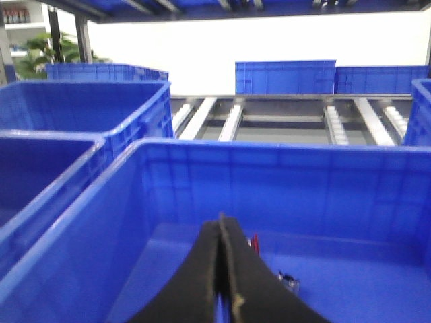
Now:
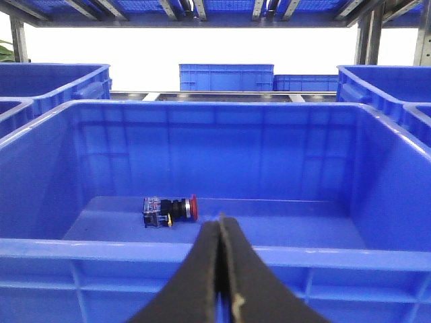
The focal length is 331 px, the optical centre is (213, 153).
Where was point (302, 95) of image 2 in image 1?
[368, 100]
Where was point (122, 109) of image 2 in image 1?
[186, 148]
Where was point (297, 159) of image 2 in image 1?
[367, 202]
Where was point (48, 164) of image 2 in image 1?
[120, 208]
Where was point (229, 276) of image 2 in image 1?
on the gripper
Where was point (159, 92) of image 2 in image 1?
[215, 96]
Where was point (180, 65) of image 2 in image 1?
[236, 63]
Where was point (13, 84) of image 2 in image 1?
[82, 100]
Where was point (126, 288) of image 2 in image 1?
out of view
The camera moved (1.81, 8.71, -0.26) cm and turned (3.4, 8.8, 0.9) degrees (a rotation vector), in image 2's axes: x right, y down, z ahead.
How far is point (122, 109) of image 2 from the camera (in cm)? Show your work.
Match in image 1: (186, 148)
Lens distortion: small
With the camera's turn undone = (186, 148) rotated by (-3.4, -8.8, -0.9) degrees = (134, 169)
Shift in y = 169 − 109 = 60 px
Pixels from centre = 169 − 153 = 16 px
Depth = (focal length × move down − pixels from centre × move ahead) / shift = (331 × 8.71 − 16 × (-0.26)) / 60 = (2883.01 − (-4.16)) / 60 = 2887.17 / 60 = 48.1 cm
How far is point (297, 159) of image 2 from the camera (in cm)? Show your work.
Match in image 1: (367, 202)
Lens distortion: small
With the camera's turn undone = (367, 202) rotated by (-3.4, -8.8, -0.9) degrees = (311, 217)
Shift in y = 217 − 159 = 58 px
Pixels from centre = 217 − 153 = 64 px
Depth = (focal length × move down − pixels from centre × move ahead) / shift = (331 × 8.71 − 64 × (-0.26)) / 58 = (2883.01 − (-16.64)) / 58 = 2899.65 / 58 = 50.0 cm
